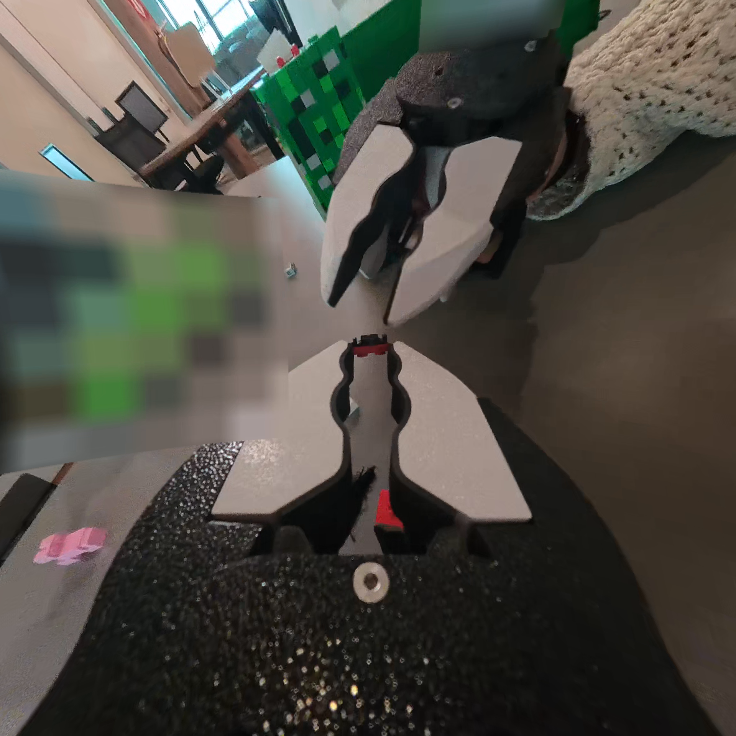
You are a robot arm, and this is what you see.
Measured from the camera, the farther of the spot at pixel column 27, row 36 and the spot at pixel column 491, row 298 is the spot at pixel column 27, row 36.
In camera coordinates, the green pixel-pattern box at column 314, row 111 has a depth of 21.9 centimetres.
The segment joining the spot at pixel column 587, row 138 and the green pixel-pattern box at column 314, row 111 has a length of 18.0 centimetres.
The camera's distance to the spot at pixel column 282, row 183 comes out to 57.6 centimetres.
Relative to the camera, the spot at pixel column 587, row 138 sits at a depth of 19.2 centimetres.
Measured from the camera, the closer of the spot at pixel column 38, row 147 and the spot at pixel column 514, row 88 is the spot at pixel column 514, row 88.
